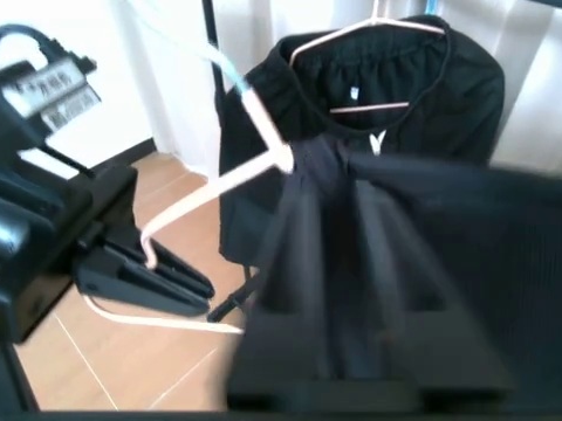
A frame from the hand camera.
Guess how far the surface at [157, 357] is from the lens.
1.240 m
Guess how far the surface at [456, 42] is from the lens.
0.481 m
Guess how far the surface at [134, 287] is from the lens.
0.241 m
